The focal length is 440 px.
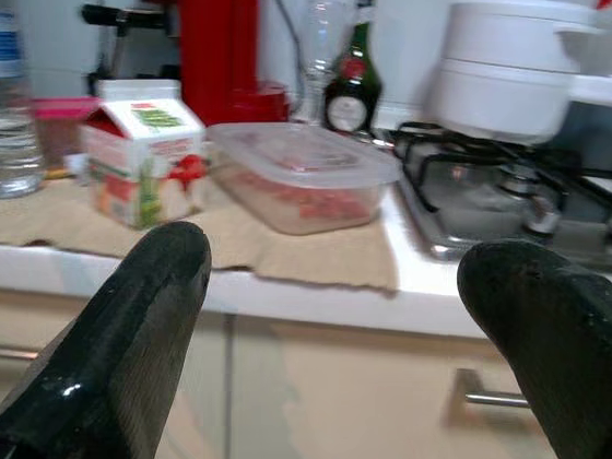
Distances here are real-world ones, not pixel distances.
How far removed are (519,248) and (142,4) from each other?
2.256ft

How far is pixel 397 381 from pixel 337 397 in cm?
5.1

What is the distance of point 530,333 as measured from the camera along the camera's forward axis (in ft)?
0.263

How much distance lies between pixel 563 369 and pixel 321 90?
0.638 meters

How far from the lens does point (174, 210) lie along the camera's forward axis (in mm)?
355

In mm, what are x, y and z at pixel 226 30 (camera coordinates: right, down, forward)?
(-101, -254, 563)

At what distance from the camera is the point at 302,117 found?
709mm

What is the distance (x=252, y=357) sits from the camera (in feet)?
1.144

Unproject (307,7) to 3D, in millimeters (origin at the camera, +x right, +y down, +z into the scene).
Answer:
(2, -319, 633)

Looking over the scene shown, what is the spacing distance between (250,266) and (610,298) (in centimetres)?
25.3

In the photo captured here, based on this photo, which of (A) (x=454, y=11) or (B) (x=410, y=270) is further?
(A) (x=454, y=11)

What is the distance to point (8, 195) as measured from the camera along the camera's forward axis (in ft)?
1.206

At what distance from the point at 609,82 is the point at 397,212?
35.1 centimetres

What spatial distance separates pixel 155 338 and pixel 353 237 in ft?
0.983

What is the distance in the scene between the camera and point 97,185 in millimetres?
347

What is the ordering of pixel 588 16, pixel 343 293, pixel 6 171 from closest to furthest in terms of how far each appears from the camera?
1. pixel 343 293
2. pixel 6 171
3. pixel 588 16

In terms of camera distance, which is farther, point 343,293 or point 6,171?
point 6,171

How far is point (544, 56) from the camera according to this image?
526mm

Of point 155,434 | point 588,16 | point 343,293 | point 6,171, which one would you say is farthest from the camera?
point 588,16

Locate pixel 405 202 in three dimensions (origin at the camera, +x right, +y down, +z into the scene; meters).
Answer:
(0.098, -0.026, 0.433)

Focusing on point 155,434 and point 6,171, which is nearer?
point 155,434

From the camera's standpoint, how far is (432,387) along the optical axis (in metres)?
0.350

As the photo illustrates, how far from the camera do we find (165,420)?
0.079 m
